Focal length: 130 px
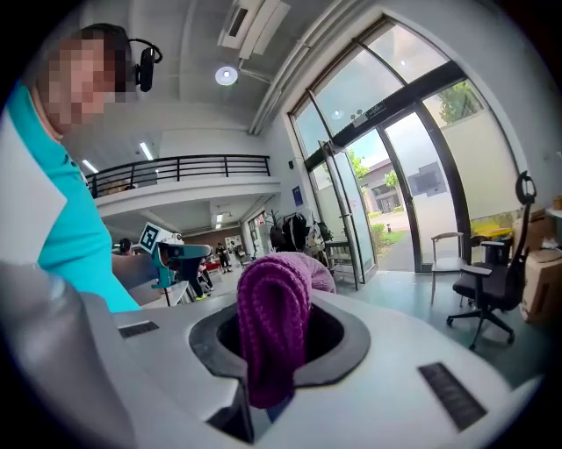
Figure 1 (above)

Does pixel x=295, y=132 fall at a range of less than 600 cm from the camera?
yes
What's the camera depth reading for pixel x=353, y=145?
208 cm
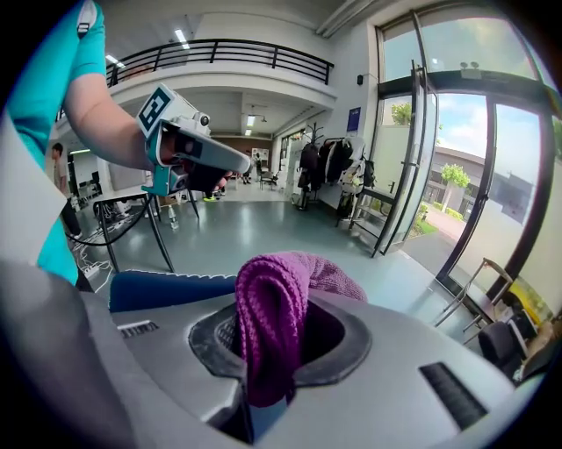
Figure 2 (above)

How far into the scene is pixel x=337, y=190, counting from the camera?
246 cm
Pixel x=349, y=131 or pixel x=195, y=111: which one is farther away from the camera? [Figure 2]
pixel x=349, y=131
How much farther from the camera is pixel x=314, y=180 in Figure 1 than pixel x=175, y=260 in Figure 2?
190 cm
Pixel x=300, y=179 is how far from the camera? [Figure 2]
248 cm
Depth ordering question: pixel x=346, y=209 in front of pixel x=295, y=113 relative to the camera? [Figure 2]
yes
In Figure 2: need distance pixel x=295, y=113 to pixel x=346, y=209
350 cm
